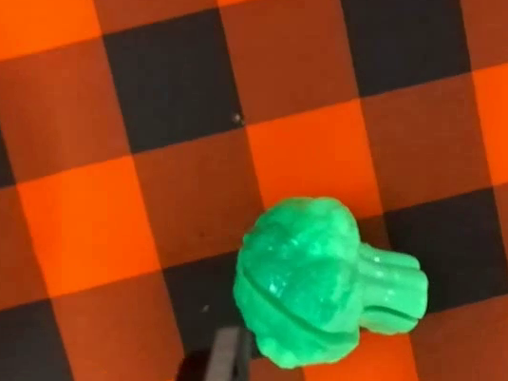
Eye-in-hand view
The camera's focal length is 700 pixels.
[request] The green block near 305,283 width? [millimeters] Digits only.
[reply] 50
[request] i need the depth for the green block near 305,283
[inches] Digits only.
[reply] 8
